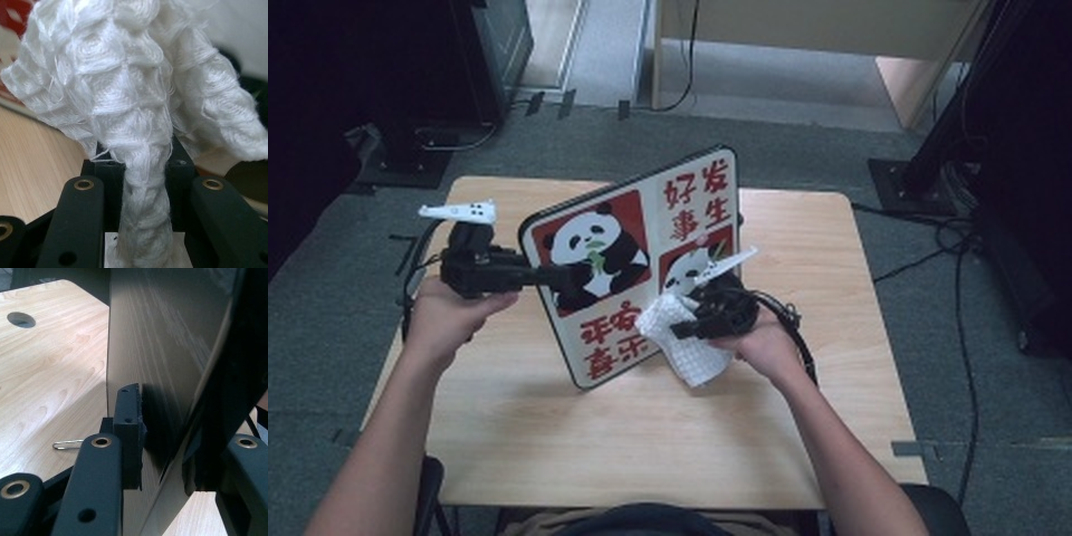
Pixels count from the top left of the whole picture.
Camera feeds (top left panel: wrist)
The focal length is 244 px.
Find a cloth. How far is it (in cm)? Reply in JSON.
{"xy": [141, 112], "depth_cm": 7.3}
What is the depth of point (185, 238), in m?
0.080
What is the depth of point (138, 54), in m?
0.069
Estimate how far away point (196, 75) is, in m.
0.082
